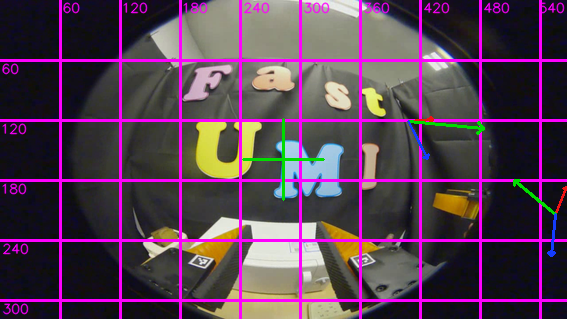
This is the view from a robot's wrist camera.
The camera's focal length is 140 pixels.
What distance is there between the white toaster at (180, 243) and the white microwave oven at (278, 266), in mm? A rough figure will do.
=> 427mm
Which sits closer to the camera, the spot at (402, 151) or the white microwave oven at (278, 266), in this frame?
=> the white microwave oven at (278, 266)
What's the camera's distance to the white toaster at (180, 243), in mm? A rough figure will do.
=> 366mm
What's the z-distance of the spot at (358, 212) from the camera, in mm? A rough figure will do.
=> 749mm
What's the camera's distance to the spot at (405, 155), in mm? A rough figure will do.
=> 793mm
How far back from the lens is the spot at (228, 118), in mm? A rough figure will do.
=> 693mm
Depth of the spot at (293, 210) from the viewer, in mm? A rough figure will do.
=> 696mm
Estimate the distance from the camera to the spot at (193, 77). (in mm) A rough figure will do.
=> 675mm
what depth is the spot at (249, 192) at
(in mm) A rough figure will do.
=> 666mm
